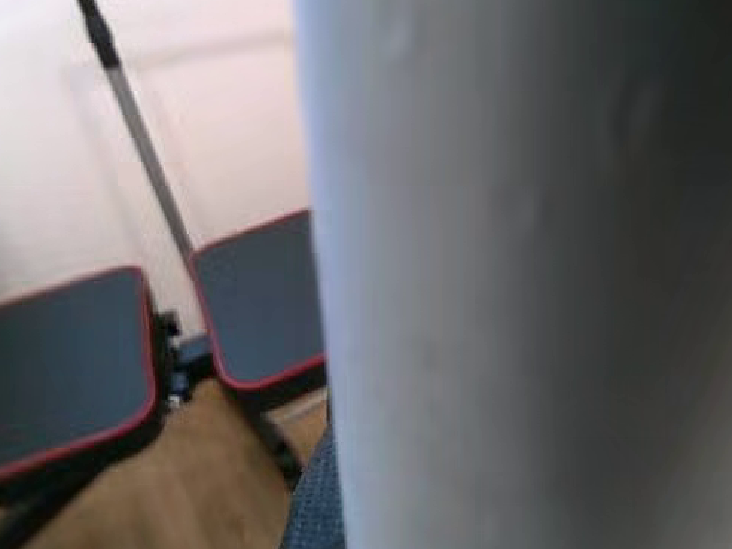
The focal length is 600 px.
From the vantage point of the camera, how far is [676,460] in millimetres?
79

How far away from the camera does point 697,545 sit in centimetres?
9.3

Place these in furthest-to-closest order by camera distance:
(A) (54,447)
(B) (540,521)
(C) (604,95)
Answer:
(A) (54,447) > (B) (540,521) > (C) (604,95)

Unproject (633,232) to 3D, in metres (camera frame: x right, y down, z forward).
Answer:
(0.026, -0.004, 0.059)

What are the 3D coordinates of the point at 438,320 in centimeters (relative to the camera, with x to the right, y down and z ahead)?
(0.8, 0.5, 7.0)

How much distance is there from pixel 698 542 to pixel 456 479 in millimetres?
47

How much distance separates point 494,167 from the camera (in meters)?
0.06

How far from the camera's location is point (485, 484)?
2.93 inches

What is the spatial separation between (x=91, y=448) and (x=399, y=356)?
49.9 cm

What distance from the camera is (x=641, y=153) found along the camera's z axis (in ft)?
0.18

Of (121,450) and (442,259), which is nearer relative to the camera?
(442,259)

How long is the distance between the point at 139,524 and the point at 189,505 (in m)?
0.08

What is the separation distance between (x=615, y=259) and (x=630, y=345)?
1.1 cm

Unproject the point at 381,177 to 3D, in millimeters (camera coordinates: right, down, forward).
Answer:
(2, -10, 63)

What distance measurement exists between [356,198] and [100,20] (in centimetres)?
78.7

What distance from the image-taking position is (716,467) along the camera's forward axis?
86mm

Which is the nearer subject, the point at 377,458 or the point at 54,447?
the point at 377,458

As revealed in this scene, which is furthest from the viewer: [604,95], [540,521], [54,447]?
[54,447]

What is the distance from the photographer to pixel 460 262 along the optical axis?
0.07 m

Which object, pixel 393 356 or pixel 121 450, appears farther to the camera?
pixel 121 450

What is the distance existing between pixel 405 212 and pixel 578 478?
0.127 ft

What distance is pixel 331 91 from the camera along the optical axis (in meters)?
0.06

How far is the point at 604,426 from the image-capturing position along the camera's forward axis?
0.228ft
